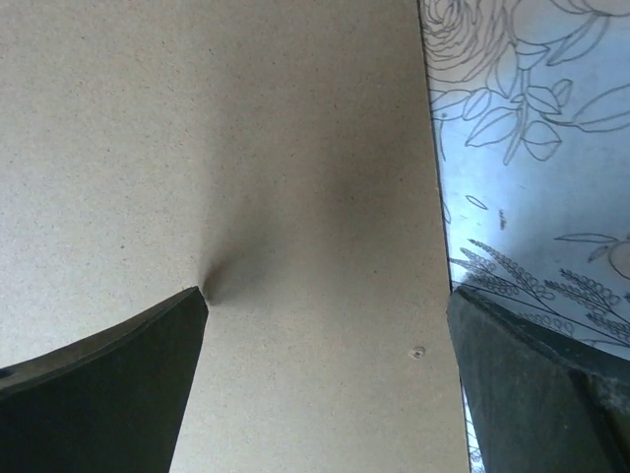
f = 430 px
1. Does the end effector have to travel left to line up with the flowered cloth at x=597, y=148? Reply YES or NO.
NO.
